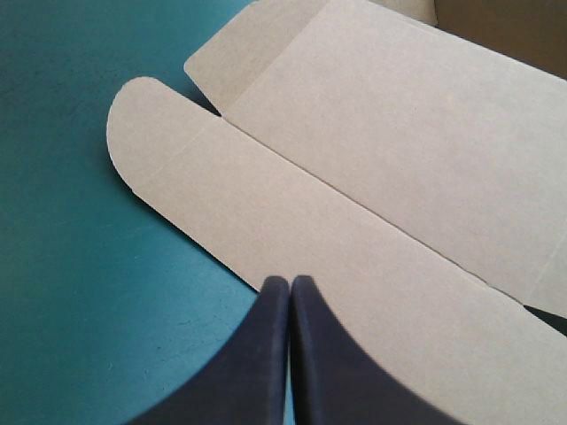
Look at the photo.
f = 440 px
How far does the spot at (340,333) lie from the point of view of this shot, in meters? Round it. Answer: Approximately 0.09 meters.
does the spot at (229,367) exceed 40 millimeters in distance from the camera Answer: Yes.
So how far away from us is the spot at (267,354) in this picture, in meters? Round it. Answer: Approximately 0.08 meters.
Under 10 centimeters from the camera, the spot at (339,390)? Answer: Yes.
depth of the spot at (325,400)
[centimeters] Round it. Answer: Approximately 7 centimeters.
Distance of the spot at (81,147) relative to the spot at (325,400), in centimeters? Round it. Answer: Approximately 37 centimeters.
